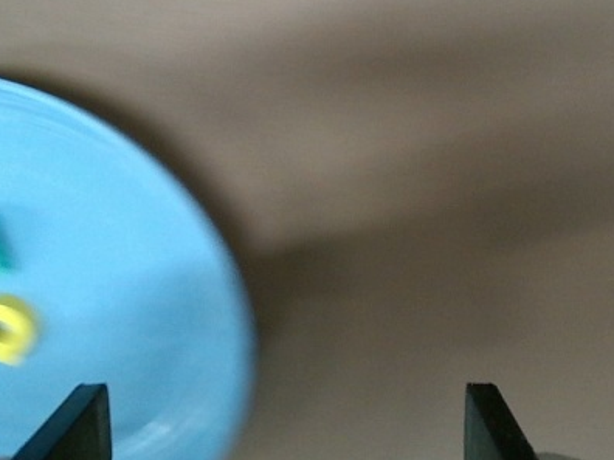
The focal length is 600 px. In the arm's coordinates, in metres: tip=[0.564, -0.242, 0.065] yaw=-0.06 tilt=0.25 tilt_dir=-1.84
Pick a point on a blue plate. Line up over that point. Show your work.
Blue plate: pixel (127, 278)
Spot straight below the gripper: (309, 269)
Error right in the picture ~ -0.068 m
Error up in the picture ~ 0.001 m
Picture right, in the arm's axes = (cos(yaw), sin(yaw)) = (cos(-0.06), sin(-0.06)) = (0.998, -0.060)
Picture up, in the arm's axes = (-sin(yaw), cos(yaw)) = (0.060, 0.998)
Move = error right * picture right + error up * picture up = -0.068 * (0.998, -0.060) + 0.001 * (0.060, 0.998) = (-0.068, 0.005) m
Target = tip + move = (0.564, -0.242) + (-0.068, 0.005) = (0.496, -0.237) m
Distance to move = sqrt((-0.068)**2 + 0.005**2) = 0.068 m
Lined up before moving (within 0.02 m)? 0.068 >= 0.02, so no
